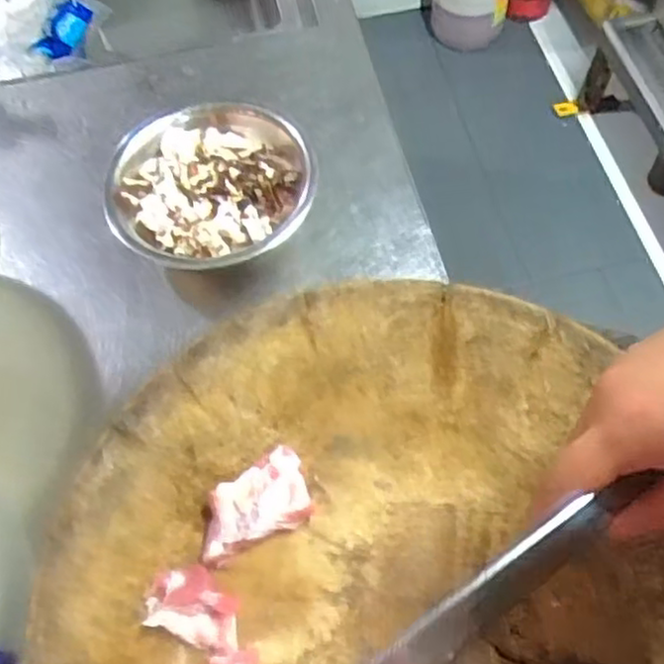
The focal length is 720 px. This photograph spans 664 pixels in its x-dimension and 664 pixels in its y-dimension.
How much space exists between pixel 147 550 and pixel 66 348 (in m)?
0.258

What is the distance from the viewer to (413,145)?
5.763ft

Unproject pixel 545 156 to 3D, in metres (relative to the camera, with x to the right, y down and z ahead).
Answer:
(0.509, -0.417, 1.709)

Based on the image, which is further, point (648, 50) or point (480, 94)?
point (480, 94)

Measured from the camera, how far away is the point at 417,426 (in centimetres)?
44.8

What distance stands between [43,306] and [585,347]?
0.437m

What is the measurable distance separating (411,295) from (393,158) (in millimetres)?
197

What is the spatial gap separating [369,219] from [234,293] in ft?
0.431

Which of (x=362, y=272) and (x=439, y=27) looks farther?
(x=439, y=27)

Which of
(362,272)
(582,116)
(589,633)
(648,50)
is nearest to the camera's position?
(589,633)

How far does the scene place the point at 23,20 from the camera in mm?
977

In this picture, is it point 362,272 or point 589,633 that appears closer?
point 589,633

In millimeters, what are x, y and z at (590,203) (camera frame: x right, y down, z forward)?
(592, -295, 1644)

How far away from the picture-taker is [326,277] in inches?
23.63

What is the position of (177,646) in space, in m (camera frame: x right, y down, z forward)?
(-0.085, 0.172, 0.395)

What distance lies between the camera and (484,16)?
176.3cm

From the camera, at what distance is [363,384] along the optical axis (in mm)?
460

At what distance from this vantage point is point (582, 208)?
1.647 metres

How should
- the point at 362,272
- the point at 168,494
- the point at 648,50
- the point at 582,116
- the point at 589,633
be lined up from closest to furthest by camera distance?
the point at 589,633 < the point at 168,494 < the point at 362,272 < the point at 648,50 < the point at 582,116

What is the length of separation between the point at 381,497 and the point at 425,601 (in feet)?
0.207

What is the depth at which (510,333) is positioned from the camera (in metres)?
0.464

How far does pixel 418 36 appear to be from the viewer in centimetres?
185.4

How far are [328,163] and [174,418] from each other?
287mm
